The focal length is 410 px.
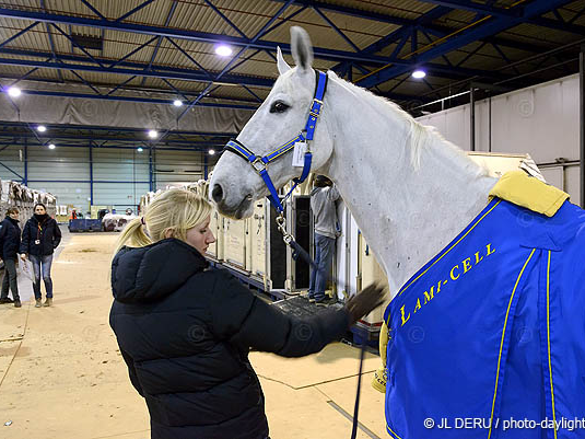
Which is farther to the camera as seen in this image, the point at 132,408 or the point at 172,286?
the point at 132,408

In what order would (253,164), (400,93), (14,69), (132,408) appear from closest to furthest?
1. (253,164)
2. (132,408)
3. (14,69)
4. (400,93)

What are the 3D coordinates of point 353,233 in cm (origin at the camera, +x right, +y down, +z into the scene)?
(75, 17, 492)

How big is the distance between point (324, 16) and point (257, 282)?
18.4 feet

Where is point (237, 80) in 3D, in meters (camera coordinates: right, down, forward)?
(-1.76, -4.48, 13.16)

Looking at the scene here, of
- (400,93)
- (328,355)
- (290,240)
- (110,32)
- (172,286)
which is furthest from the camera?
(400,93)

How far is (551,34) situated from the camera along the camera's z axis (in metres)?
10.2

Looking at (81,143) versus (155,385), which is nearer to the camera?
(155,385)

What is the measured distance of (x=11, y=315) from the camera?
259 inches

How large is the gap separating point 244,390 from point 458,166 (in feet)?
3.46

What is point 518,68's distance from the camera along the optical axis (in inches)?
502

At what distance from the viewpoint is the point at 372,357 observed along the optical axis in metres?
4.45

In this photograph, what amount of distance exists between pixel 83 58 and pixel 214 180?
40.0 feet

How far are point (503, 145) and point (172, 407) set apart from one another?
25.3ft

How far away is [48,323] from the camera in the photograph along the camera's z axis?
6.18 meters

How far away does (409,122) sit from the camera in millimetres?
1464

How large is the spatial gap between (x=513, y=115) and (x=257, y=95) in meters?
10.4

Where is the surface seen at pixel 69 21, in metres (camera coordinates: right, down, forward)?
(-4.35, -3.86, 8.06)

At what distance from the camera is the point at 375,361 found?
14.1 ft

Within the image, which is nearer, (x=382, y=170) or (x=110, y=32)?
(x=382, y=170)

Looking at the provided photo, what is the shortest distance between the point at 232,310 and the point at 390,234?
60 centimetres

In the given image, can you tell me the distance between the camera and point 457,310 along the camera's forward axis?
1152mm

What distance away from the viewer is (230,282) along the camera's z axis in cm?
130
